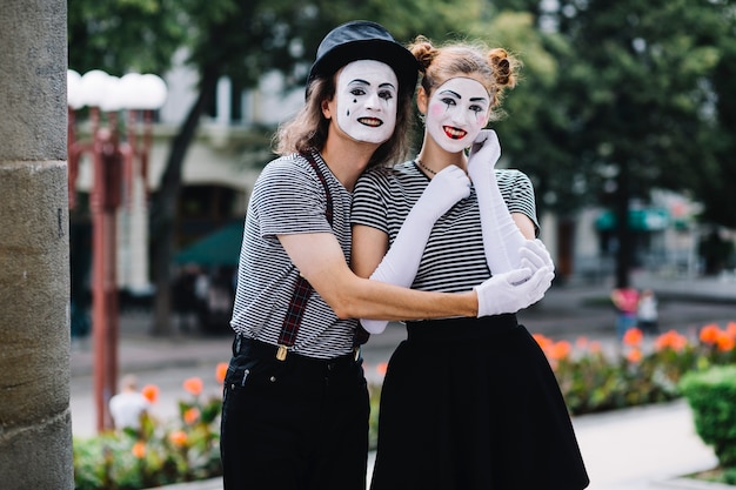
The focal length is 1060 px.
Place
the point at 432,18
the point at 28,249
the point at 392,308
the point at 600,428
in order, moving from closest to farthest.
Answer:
the point at 28,249 → the point at 392,308 → the point at 600,428 → the point at 432,18

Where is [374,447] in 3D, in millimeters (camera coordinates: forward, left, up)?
(9586, -58, -1827)

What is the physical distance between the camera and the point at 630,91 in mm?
25250

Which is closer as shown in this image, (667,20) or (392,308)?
(392,308)

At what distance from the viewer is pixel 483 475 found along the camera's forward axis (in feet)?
10.4

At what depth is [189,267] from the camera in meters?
27.3

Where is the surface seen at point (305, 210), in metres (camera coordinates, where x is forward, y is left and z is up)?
(3.12, 0.19, 0.10)

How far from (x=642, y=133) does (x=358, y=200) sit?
81.2 feet

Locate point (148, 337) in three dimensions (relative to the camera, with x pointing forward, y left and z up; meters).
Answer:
(22.80, 4.71, -2.00)

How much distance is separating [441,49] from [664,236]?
54294mm

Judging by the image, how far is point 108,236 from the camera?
38.0ft

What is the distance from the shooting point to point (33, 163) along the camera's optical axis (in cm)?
253

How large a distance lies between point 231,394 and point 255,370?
0.13 m

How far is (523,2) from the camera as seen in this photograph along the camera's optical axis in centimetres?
2595

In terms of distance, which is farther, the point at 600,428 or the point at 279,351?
the point at 600,428

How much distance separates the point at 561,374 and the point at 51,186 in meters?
10.2

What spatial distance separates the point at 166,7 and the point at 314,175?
46.2 feet

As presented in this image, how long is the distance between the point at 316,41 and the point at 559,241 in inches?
1078

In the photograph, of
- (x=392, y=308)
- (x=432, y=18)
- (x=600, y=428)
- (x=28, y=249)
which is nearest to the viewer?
(x=28, y=249)

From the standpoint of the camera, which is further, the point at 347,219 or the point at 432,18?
the point at 432,18

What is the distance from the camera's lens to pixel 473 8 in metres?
21.2

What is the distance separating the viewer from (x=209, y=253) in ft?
76.1

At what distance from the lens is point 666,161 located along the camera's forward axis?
27125 millimetres
